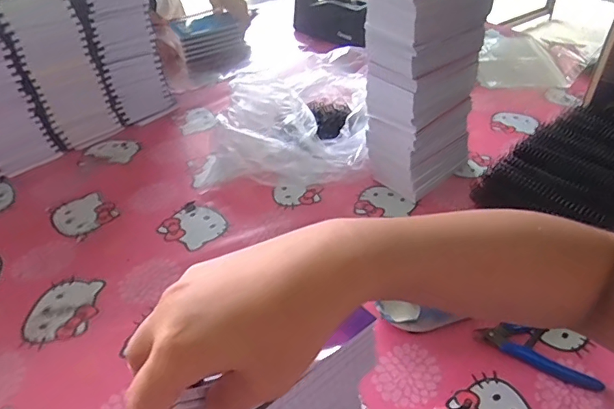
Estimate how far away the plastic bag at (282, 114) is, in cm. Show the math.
Endpoints: (216, 118), (368, 118)
Physical size ≈ 24.1 cm
Apparent size = 368 − 216 = 152 px
Focal length ≈ 480 px
Distance from the camera = focal length × physical size ÷ apparent size = 480 × 24.1 ÷ 152 = 76.1 cm
